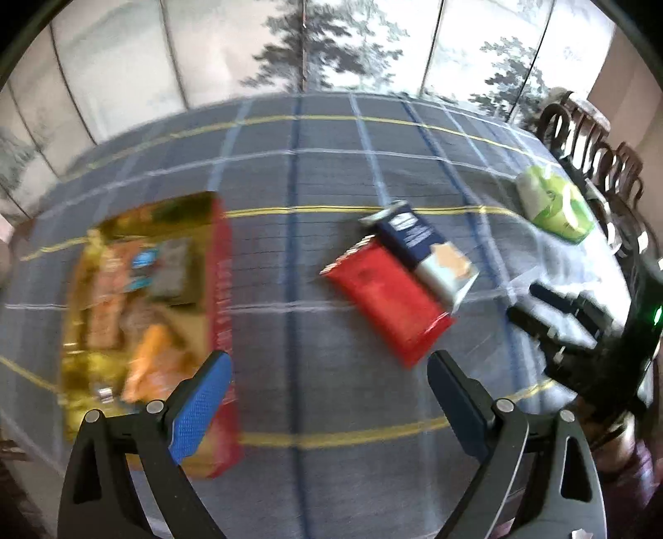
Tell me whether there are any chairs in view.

Yes, there are chairs.

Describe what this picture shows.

A black gripper reaches over a table with a dark plaid cloth, where a red and gold box of wrapped items and a few colourful packets are lying.

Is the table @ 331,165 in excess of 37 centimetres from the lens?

no

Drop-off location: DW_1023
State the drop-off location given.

DW_1023

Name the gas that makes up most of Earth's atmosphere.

Nitrogen

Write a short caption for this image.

Gripper above packets on a plaid tablecloth

